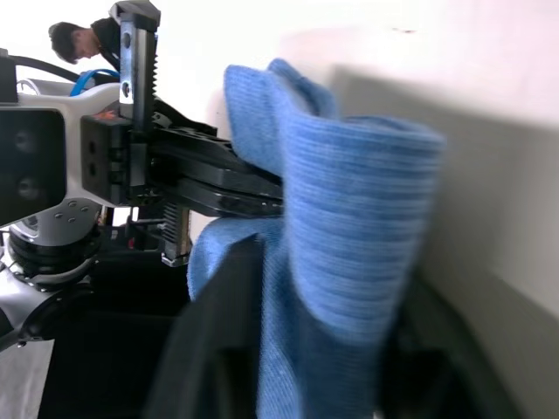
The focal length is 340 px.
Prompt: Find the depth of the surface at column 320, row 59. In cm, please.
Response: 13 centimeters or so.

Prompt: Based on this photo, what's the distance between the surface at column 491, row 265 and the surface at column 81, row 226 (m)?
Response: ~0.29 meters

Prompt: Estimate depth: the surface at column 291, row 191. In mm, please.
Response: It's about 68 millimeters away.

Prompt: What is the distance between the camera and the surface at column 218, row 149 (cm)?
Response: That's 13 centimeters.

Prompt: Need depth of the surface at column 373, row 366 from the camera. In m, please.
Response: 0.06 meters or so.

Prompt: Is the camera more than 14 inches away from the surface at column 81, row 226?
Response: No.

